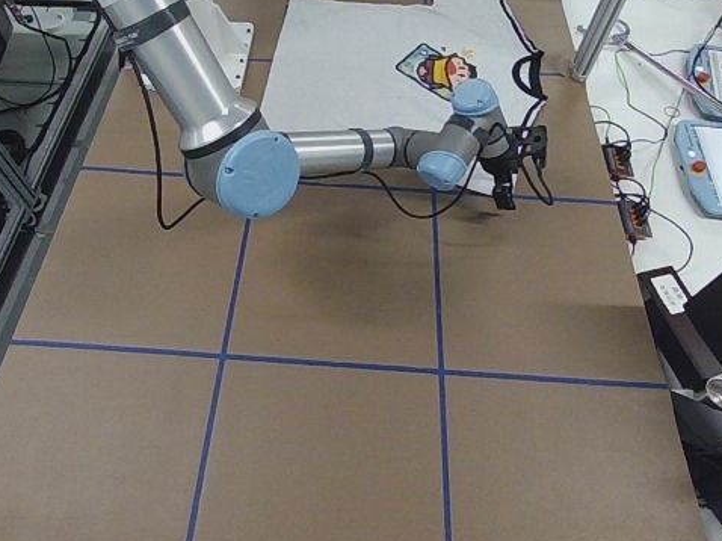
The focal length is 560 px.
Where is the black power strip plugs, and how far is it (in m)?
(635, 213), 1.287 m
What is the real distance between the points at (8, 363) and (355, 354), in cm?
63.4
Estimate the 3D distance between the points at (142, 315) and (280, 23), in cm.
90.6
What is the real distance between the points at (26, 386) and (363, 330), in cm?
61.3
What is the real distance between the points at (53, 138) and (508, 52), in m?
1.822
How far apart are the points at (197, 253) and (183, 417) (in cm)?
32.6
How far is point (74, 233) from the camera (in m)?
1.176
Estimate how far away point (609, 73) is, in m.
1.618
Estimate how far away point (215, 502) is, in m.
0.890
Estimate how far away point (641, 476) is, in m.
0.910
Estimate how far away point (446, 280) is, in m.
1.116
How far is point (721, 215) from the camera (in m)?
1.307
